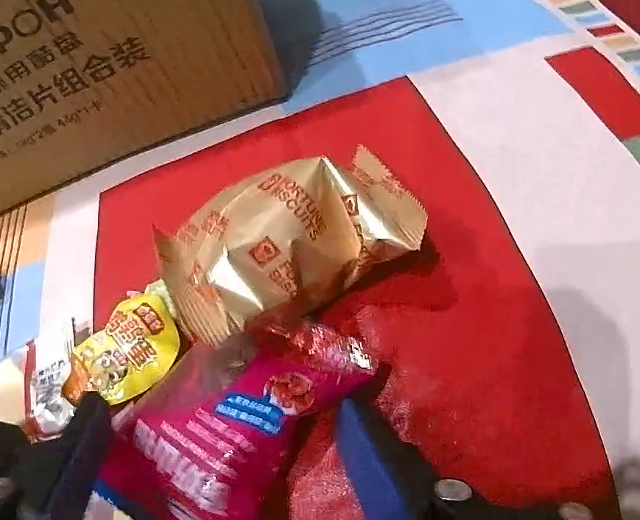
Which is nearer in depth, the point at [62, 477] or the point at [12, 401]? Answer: point at [62, 477]
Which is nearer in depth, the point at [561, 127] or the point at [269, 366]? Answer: point at [269, 366]
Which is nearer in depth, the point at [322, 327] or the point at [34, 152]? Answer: point at [322, 327]
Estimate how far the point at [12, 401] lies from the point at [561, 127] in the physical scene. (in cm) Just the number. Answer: 24.3
